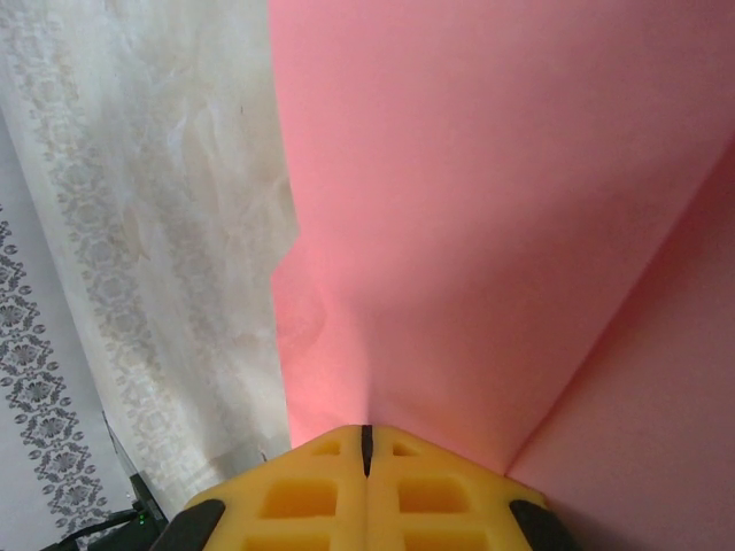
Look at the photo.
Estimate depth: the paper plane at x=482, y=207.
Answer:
~6.3 cm
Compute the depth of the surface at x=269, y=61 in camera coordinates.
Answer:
~8.6 cm
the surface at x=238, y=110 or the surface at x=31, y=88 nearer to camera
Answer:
The surface at x=238, y=110
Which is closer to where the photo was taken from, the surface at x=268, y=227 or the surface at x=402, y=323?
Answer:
The surface at x=402, y=323
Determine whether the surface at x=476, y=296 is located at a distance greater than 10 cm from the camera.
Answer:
Nope
